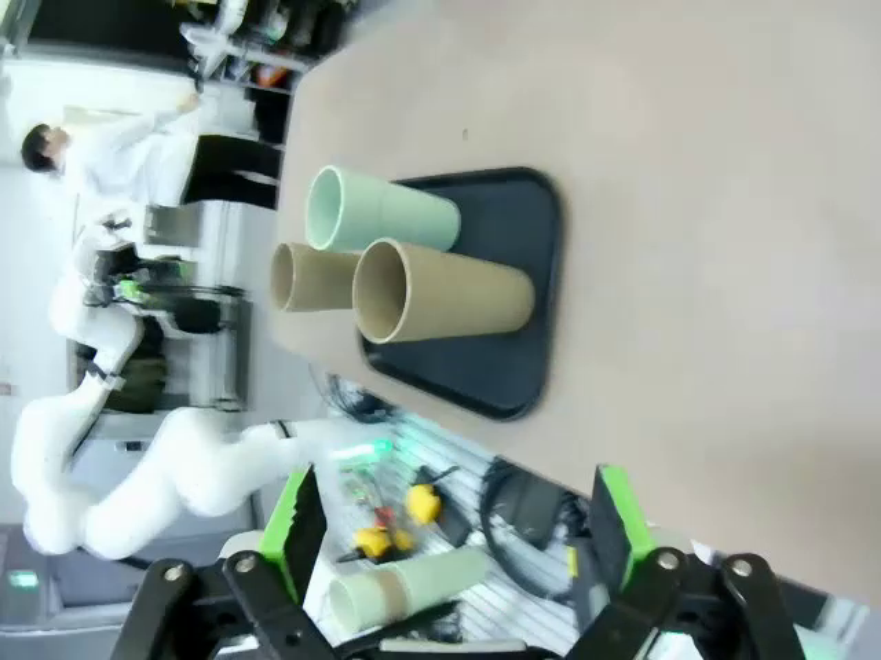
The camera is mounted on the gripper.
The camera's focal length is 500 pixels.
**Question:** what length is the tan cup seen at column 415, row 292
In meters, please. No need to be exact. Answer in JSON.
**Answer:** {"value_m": 0.17}

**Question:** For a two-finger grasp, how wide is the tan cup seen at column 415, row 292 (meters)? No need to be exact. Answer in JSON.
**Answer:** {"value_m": 0.07}

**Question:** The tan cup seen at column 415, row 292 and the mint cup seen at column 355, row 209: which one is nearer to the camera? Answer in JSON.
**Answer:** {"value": "tan cup"}

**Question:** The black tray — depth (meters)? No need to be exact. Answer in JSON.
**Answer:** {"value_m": 0.53}

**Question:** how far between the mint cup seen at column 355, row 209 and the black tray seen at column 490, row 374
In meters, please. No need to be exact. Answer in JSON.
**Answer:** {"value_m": 0.22}

